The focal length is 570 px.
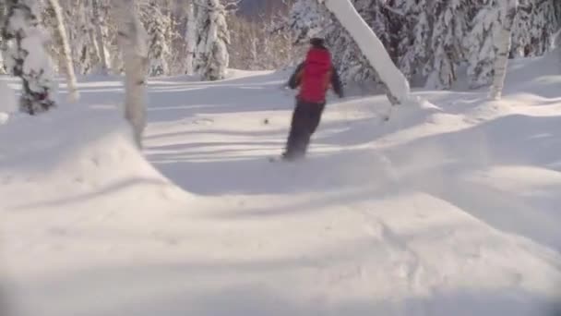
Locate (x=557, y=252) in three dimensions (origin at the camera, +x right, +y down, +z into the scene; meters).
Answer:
(2.41, 0.82, 4.94)

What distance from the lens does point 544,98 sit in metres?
14.4

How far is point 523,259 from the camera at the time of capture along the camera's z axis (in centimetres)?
468

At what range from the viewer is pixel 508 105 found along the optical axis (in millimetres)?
12508

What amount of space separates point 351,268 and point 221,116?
9.79 meters

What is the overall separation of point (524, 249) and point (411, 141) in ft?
14.3

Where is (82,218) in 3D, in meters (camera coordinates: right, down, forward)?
(-1.51, 0.46, 4.33)

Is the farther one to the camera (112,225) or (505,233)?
(505,233)

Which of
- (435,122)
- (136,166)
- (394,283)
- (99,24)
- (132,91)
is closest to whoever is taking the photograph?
(394,283)

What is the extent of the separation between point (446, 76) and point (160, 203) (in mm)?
15282

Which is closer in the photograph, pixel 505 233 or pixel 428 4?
pixel 505 233

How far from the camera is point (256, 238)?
4.73 metres

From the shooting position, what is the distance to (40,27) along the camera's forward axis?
455 inches

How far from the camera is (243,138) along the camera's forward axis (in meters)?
11.1

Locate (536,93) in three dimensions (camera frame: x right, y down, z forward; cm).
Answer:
(681, -170, 1513)

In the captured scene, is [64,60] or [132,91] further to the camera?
[64,60]

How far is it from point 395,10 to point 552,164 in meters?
11.5

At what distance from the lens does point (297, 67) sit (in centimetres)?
821

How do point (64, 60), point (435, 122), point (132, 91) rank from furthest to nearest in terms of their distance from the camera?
point (64, 60), point (435, 122), point (132, 91)

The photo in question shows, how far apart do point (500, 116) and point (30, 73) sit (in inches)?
370

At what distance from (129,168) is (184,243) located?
117cm

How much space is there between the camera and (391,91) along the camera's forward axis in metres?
11.3

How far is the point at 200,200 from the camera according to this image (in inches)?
223
